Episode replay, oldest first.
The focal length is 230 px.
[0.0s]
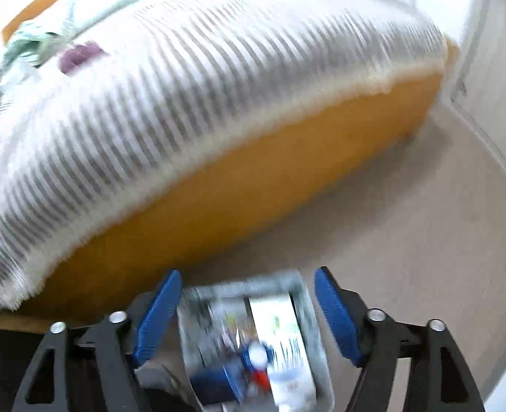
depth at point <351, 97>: 11.2 inches
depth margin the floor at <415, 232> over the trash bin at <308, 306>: 8.0 inches
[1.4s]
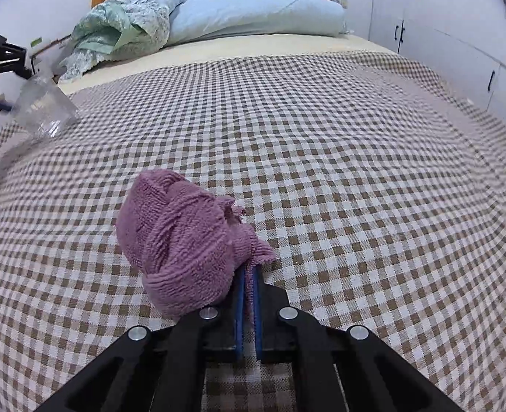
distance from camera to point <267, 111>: 9.3 inches
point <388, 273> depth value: 4.3 inches
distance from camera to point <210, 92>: 11.2 inches
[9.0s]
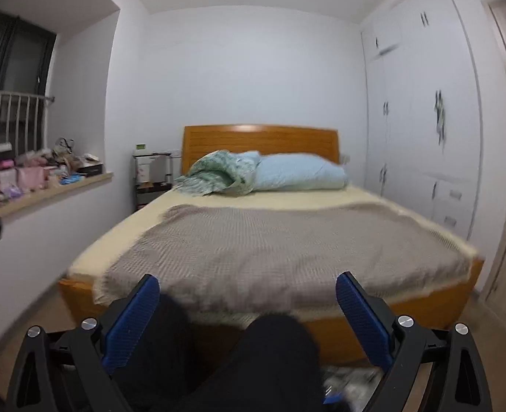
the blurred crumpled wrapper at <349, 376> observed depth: 19.1 inches
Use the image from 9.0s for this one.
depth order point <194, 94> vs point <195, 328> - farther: Point <194, 94>
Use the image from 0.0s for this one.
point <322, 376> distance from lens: 10.0 inches
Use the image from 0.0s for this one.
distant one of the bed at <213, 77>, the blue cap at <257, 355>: The blue cap
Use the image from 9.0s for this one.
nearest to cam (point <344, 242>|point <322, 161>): Point <344, 242>
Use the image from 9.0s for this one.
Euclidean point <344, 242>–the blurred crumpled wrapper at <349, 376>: 19.6 inches
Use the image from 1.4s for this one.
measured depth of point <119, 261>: 4.5 inches
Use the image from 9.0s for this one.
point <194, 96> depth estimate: 88.0 inches
